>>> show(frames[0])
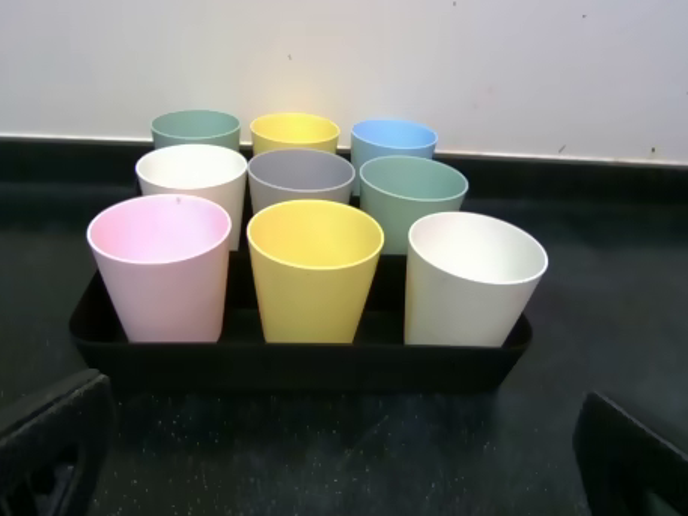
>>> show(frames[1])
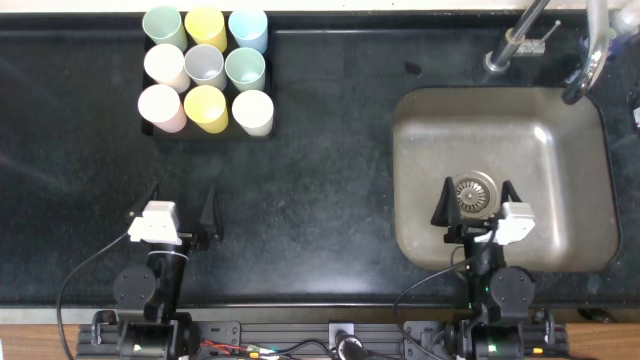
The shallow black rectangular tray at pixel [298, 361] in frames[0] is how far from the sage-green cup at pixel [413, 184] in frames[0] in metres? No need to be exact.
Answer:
0.17
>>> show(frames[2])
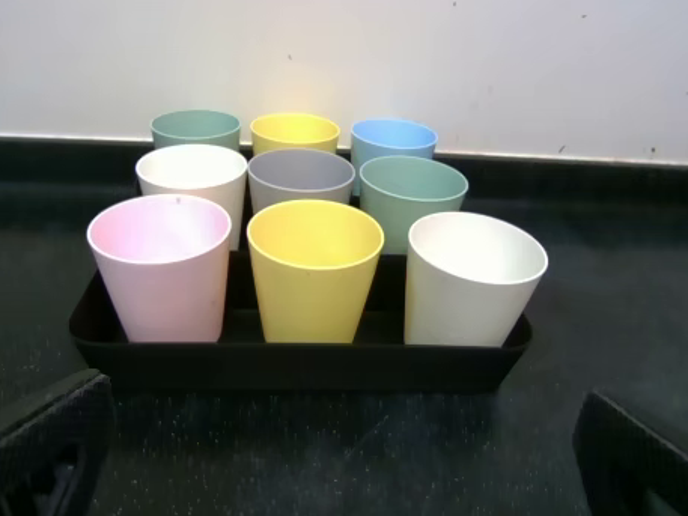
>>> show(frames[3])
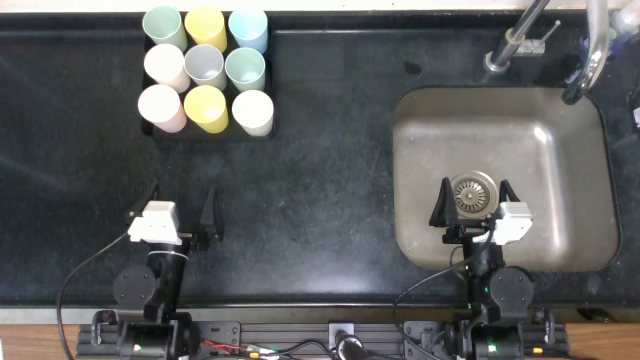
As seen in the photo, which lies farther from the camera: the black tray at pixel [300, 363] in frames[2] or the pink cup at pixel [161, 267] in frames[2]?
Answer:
black tray
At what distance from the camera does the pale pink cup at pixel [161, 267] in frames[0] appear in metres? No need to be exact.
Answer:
0.23
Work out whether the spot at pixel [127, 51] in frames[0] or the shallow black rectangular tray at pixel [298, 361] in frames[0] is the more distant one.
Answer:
spot at pixel [127, 51] in frames[0]
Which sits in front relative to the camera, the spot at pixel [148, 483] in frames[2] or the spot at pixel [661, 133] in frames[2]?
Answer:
spot at pixel [148, 483] in frames[2]
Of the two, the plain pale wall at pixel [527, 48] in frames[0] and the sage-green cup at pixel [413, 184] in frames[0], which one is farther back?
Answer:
plain pale wall
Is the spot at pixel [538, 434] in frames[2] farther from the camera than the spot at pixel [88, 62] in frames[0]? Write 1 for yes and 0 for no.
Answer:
0
